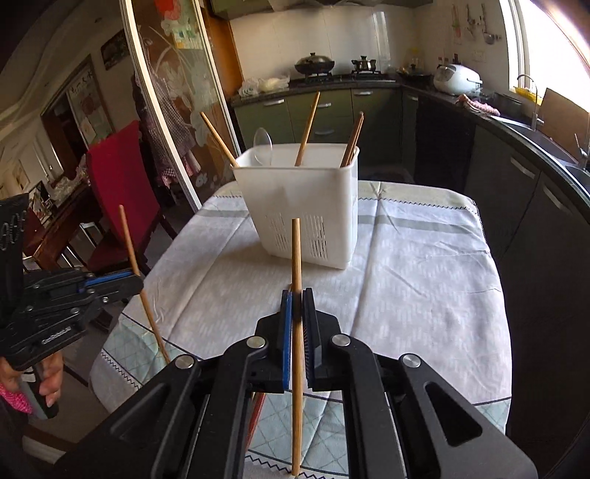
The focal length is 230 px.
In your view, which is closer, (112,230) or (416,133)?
(112,230)

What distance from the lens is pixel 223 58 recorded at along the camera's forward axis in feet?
4.345

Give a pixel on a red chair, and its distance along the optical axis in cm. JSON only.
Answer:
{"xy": [114, 192], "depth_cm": 78.0}

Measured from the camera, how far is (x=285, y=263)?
0.339 m

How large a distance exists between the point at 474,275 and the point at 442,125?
106.6 centimetres

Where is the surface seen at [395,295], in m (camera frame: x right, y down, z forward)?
(0.130, 0.066, 0.263)

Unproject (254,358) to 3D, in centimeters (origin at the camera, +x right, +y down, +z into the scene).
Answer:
(-1.4, 4.2, 7.4)

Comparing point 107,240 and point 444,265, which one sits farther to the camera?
point 107,240

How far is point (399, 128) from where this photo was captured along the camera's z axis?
147.0 cm

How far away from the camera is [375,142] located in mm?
1590

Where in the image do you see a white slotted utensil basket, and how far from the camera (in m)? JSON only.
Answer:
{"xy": [302, 206], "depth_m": 0.249}

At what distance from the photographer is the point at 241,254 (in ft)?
1.214

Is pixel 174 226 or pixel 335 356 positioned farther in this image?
pixel 174 226

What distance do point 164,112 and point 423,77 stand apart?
1764 mm

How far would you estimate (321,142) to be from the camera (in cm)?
163.7

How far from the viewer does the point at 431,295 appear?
25.0 centimetres

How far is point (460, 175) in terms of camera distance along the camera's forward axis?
2.810 ft

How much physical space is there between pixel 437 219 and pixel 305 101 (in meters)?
1.447

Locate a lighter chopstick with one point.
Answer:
(296, 251)

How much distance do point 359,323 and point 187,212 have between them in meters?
2.005
